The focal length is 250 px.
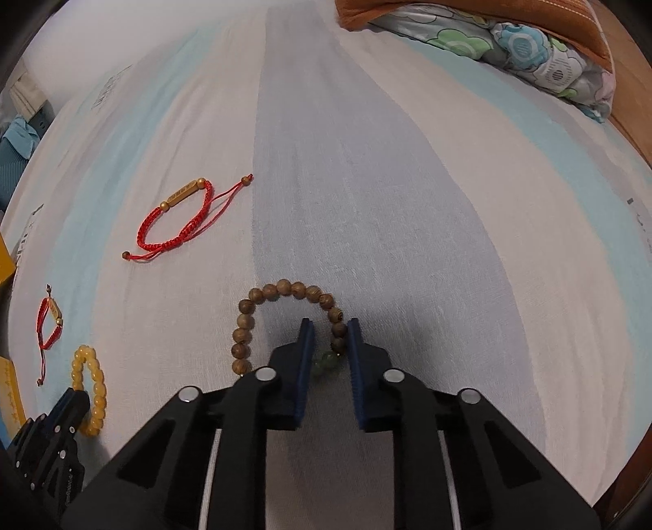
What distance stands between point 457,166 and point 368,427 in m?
0.19

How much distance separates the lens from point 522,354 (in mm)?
112

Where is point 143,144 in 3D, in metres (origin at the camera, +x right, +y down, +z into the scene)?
(-0.235, -0.150, 0.218)

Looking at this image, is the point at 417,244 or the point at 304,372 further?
the point at 417,244

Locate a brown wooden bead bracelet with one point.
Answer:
(285, 286)

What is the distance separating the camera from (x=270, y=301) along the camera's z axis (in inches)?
5.05

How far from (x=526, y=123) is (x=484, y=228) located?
242mm

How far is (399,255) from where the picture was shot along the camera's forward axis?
0.14 meters

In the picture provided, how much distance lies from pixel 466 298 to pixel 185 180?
0.739ft

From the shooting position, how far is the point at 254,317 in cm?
12.5

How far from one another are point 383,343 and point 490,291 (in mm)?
74

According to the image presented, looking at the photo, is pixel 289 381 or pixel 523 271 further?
pixel 523 271

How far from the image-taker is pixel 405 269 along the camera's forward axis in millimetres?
136

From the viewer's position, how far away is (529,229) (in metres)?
0.15

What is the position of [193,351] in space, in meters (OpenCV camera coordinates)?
(-0.077, 0.047, 0.117)

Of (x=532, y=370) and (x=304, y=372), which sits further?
(x=532, y=370)

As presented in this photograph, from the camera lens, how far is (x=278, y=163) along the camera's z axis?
0.18 meters

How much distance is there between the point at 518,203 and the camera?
158mm
